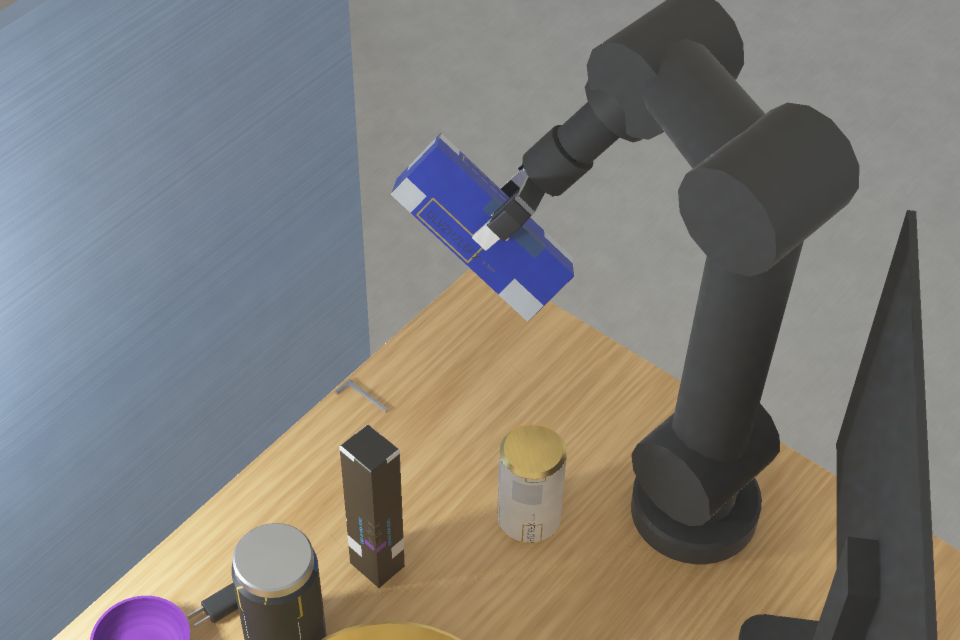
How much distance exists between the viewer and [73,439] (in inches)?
70.58

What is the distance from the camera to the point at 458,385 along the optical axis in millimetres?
1785

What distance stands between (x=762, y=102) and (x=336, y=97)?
4.638ft

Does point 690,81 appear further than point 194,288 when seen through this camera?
No

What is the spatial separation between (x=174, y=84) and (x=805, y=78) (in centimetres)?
179.0

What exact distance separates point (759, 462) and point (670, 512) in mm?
102

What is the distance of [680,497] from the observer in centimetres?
157.3

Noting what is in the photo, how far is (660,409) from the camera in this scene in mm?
1767

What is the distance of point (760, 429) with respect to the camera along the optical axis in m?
1.573

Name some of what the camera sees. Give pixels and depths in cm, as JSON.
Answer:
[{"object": "can", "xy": [531, 483], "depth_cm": 156.7}, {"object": "hex key", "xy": [362, 393], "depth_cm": 177.0}]

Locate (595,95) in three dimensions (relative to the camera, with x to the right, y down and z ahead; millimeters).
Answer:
(109, -211, 1517)

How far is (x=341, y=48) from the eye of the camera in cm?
182.7

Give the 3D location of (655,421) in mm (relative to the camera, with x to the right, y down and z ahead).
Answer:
(191, 111, 1756)

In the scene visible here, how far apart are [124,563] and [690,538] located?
771mm

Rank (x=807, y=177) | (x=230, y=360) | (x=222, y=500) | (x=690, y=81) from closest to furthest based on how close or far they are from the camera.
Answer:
(x=807, y=177) → (x=690, y=81) → (x=222, y=500) → (x=230, y=360)

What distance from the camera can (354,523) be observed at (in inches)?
61.51

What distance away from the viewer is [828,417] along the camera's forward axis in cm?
259.1
